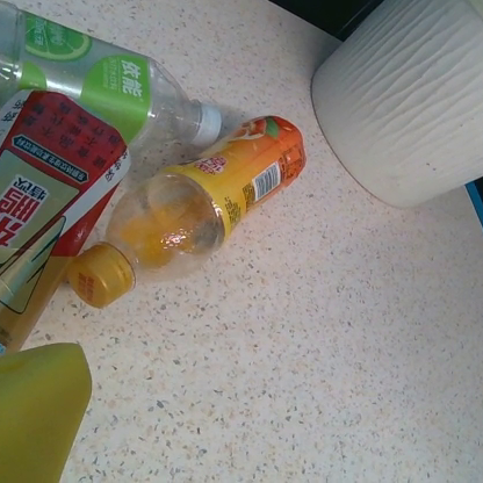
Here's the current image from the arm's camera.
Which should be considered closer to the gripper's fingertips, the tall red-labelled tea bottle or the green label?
the tall red-labelled tea bottle

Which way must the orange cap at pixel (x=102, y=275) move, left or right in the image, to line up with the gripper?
right

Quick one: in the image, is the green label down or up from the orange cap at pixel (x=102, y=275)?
up

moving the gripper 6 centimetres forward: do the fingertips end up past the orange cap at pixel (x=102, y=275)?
no

